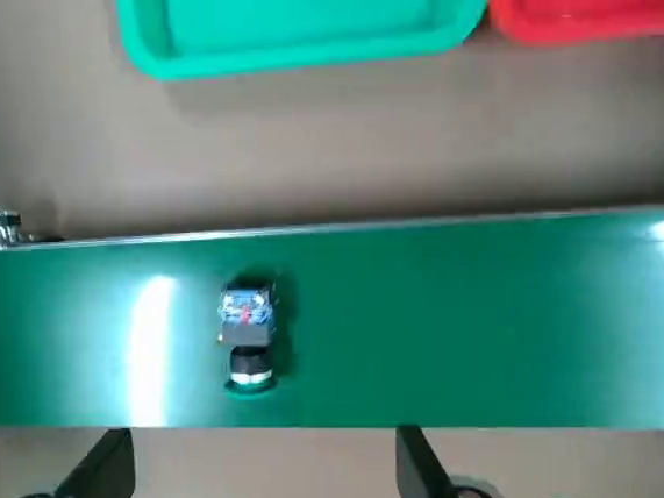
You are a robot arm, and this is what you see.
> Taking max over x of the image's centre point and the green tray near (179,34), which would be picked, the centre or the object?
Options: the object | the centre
the centre
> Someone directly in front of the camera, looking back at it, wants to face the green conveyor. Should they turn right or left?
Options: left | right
left
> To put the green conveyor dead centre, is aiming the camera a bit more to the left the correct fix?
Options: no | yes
no
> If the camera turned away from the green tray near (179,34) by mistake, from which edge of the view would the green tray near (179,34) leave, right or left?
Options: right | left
left
